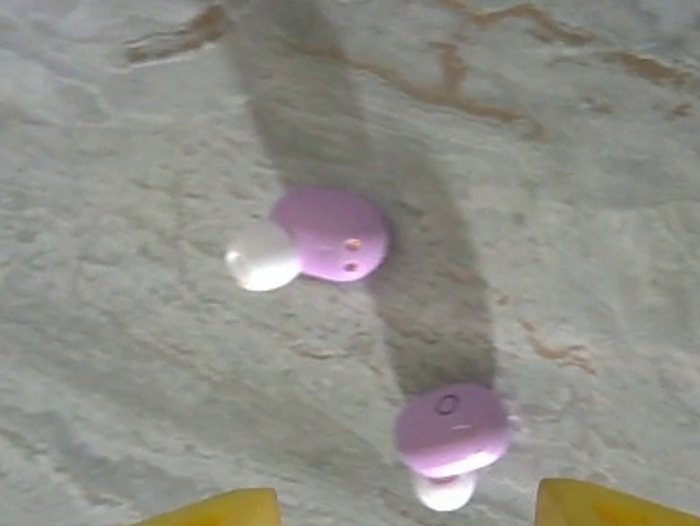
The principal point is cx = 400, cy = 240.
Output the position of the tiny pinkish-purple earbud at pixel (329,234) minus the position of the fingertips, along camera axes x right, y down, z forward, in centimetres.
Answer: (-1.3, -3.6, 3.2)
